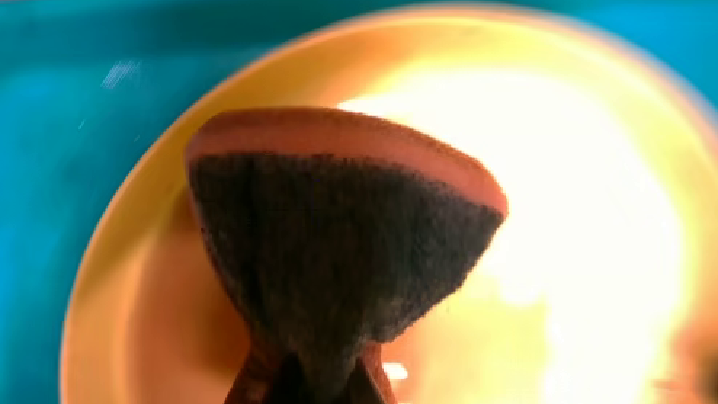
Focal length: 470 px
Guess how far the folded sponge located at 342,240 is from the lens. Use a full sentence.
Along the camera's viewing axis, the folded sponge located at 342,240 is 9.1 cm out.
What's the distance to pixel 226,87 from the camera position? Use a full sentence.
Pixel 226,87 lies at roughly 11.9 cm from the camera.
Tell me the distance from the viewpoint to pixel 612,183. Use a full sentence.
The distance from the camera to pixel 612,183 is 14.4 cm.
